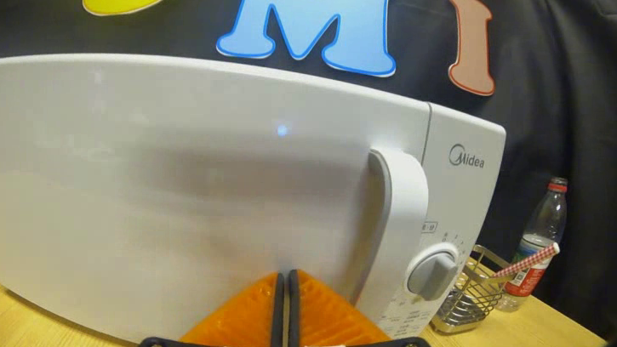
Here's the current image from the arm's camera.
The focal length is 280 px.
the microwave at pixel (176, 189) range from camera = 10.9 cm
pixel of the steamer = Can't see any steamer
